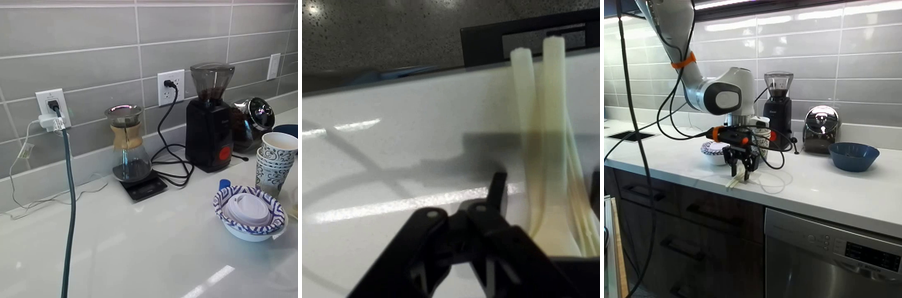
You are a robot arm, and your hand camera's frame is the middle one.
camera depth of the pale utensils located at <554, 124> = 5.3 inches
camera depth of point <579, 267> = 3.5 inches
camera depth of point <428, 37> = 37.4 inches
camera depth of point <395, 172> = 6.6 inches
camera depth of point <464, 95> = 5.9 inches
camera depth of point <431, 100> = 6.0 inches
